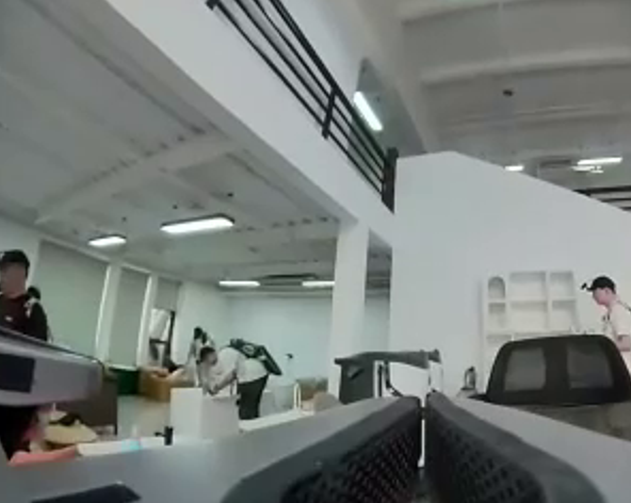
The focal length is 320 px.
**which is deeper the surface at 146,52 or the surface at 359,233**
the surface at 359,233

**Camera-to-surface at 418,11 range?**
4.54 m

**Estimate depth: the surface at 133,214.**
4.68 m

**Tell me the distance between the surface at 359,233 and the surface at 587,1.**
5.54 m

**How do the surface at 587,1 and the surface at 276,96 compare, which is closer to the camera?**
the surface at 276,96

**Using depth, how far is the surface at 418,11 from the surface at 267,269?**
5.50 m

